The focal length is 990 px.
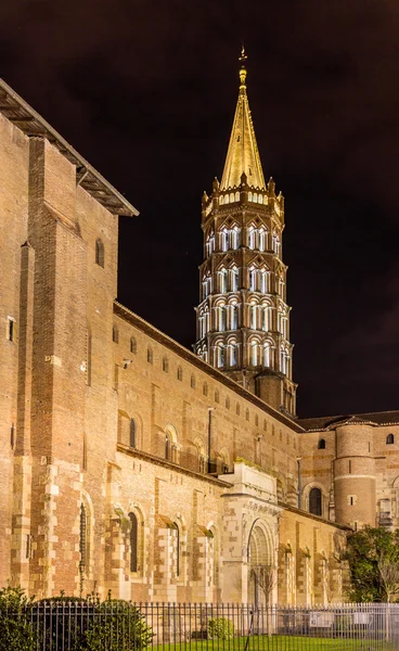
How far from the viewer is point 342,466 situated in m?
71.1

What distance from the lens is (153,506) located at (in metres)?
37.8

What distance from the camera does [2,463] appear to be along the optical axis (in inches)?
1073

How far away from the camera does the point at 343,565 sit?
64.4m

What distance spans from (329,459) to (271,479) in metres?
22.5

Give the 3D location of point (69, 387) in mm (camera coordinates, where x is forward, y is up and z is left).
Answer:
(29359, -1841, 3827)

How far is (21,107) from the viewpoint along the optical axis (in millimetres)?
28516

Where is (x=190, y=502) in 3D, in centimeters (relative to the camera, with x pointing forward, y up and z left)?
(4153, -741, 39)

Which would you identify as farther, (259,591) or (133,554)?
(259,591)

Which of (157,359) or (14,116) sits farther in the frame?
(157,359)

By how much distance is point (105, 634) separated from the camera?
19188 mm

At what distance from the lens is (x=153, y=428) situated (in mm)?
44562

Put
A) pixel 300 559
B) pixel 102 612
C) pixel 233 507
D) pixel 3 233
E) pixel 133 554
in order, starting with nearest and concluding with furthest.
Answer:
pixel 102 612 → pixel 3 233 → pixel 133 554 → pixel 233 507 → pixel 300 559

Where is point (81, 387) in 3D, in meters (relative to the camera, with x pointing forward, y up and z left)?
(30.17, -1.89, 3.57)

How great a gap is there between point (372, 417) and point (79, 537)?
49564 mm

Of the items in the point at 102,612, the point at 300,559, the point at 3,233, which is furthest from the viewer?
the point at 300,559

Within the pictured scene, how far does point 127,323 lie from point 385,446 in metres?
34.8

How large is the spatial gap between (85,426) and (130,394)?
10993 mm

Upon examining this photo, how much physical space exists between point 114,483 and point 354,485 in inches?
1587

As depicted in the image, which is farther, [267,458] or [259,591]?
[267,458]

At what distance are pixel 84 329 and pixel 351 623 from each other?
11.9 metres

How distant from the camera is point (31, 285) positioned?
29.4 metres

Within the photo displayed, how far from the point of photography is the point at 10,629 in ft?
64.4
